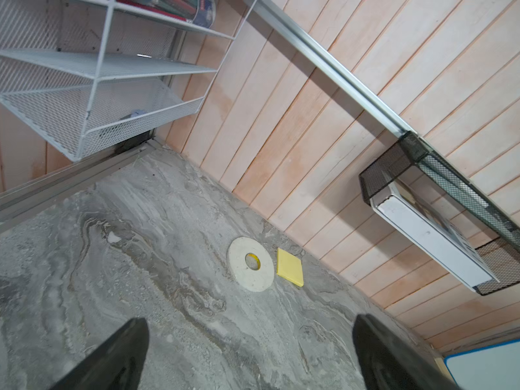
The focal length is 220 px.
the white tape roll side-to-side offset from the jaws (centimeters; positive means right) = +0.9
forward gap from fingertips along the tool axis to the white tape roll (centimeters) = 27.9
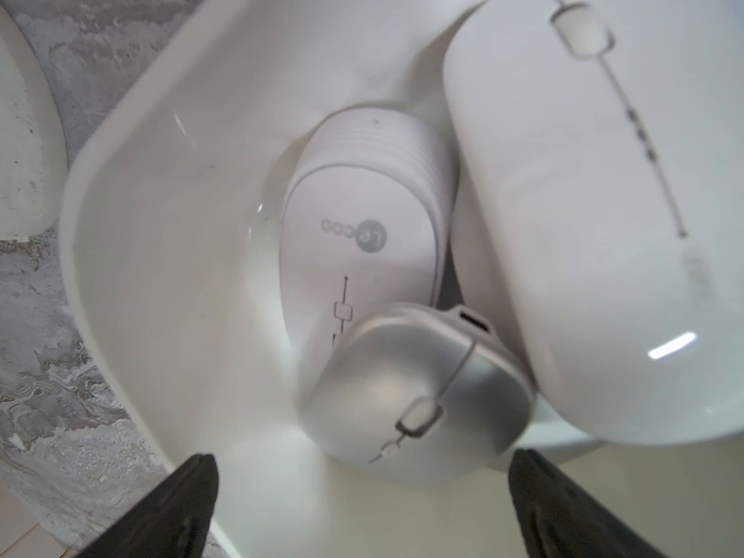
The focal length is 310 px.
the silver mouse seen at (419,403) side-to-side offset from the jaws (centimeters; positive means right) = +1.6
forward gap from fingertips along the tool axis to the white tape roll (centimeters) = 10.6
